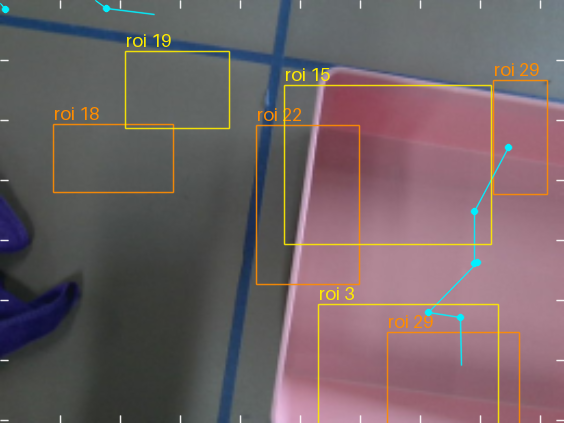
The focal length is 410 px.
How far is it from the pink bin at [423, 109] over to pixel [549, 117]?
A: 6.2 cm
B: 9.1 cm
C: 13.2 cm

B: 9.1 cm

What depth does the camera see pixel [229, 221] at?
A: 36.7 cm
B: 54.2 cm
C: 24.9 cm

A: 36.7 cm

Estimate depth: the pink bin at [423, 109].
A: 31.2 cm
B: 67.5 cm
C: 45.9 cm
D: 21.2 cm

A: 31.2 cm

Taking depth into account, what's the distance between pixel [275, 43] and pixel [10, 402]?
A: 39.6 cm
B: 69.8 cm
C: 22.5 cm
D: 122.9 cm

A: 39.6 cm

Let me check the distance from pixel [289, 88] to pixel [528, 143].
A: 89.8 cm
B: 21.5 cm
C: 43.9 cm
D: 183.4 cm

B: 21.5 cm

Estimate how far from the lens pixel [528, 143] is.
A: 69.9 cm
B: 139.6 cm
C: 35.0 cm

C: 35.0 cm

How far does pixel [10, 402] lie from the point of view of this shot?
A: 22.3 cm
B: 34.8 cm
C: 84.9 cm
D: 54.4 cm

B: 34.8 cm

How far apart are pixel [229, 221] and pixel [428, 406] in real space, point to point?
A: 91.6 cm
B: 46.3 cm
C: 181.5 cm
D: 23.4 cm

D: 23.4 cm

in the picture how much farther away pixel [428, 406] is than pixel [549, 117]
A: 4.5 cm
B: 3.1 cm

A: 4.5 cm

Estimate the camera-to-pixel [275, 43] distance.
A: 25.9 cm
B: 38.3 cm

B: 38.3 cm

